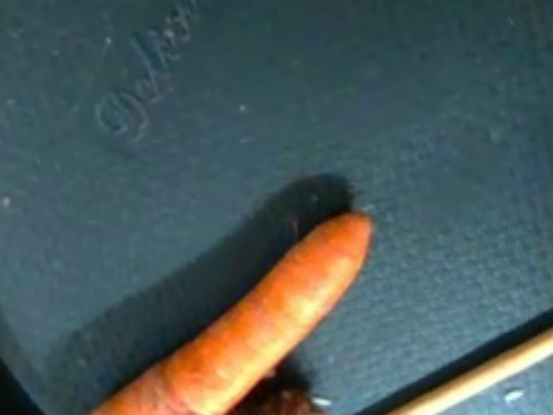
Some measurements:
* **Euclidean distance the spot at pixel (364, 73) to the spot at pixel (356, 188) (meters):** 0.037
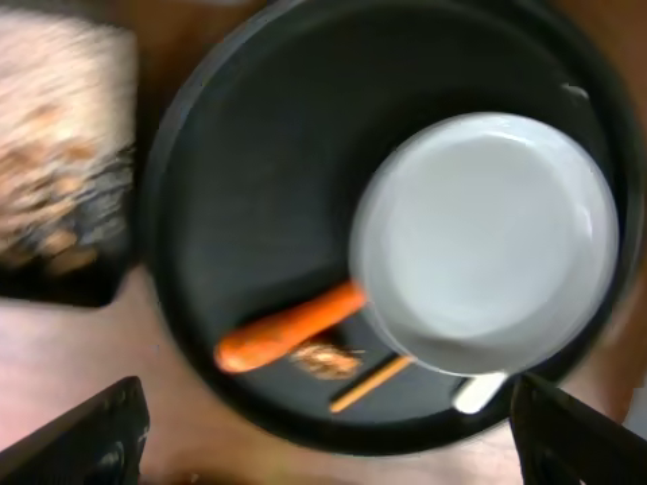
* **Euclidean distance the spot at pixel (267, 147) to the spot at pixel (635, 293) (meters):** 0.320
